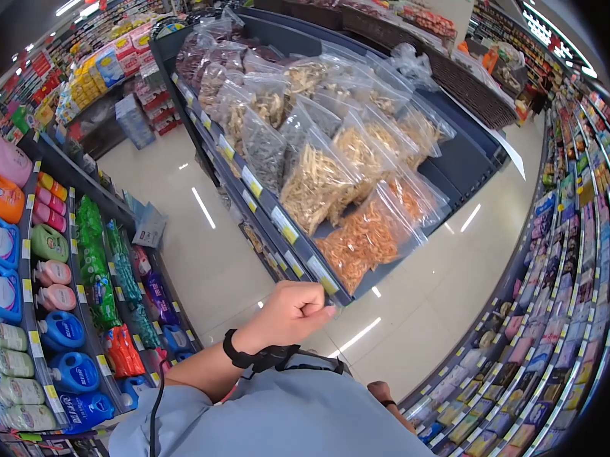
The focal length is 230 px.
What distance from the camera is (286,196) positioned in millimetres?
443

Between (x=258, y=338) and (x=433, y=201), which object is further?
(x=433, y=201)

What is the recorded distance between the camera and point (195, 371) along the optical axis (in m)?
0.294

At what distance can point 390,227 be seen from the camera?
0.409 metres

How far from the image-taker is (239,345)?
0.323 meters

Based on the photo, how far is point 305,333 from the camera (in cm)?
29.9

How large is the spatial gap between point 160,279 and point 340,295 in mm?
1503

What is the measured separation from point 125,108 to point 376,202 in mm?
2715

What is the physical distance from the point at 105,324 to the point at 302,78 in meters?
1.202

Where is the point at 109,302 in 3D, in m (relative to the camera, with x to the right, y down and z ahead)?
(-0.877, 0.356, 0.749)

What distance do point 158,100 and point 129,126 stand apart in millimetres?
469

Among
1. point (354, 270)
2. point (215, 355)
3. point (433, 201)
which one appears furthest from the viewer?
point (433, 201)

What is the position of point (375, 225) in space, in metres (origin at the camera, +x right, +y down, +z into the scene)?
(0.124, -0.004, 0.397)

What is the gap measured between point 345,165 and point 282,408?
39.4 centimetres

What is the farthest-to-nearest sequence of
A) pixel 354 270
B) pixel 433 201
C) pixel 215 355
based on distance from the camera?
pixel 433 201
pixel 354 270
pixel 215 355

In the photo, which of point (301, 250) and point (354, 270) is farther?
point (301, 250)

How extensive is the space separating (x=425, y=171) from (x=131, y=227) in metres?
1.796

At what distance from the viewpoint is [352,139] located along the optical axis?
16.57 inches

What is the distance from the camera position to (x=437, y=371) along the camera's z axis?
4.429 feet

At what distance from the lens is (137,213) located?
1.455m

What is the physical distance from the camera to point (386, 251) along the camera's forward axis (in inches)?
15.12

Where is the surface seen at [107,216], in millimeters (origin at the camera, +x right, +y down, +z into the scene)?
(-1283, -67, 1125)
